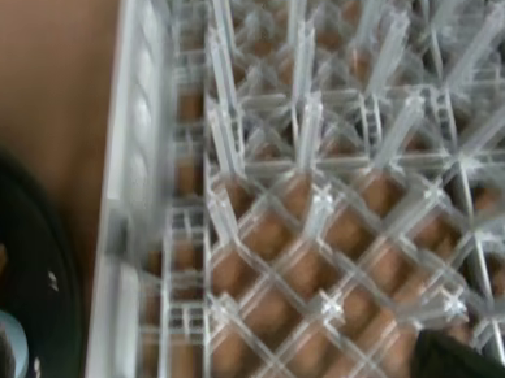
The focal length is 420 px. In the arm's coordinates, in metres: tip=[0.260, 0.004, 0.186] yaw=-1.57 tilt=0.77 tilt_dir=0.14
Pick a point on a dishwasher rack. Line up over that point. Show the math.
Dishwasher rack: at (318, 220)
Going straight down, the gripper lands at: (249, 340)
Offset right in the picture ≈ 0.044 m
Offset up in the picture ≈ 0.068 m
Picture right, in the arm's axes = (cos(yaw), sin(yaw)) = (cos(-1.57), sin(-1.57)) = (0.001, -1.000)
Picture up, in the arm's axes = (-sin(yaw), cos(yaw)) = (1.000, 0.001)
Move = offset right * picture right + offset up * picture up = 0.044 * (0.001, -1.000) + 0.068 * (1.000, 0.001) = (0.068, -0.044) m
Target = tip + move = (0.260, 0.004) + (0.068, -0.044) = (0.328, -0.040) m
Distance to move = sqrt(0.068^2 + (-0.044)^2) = 0.081 m
Lined up to begin with (within 0.02 m)? 0.081 >= 0.02, so no
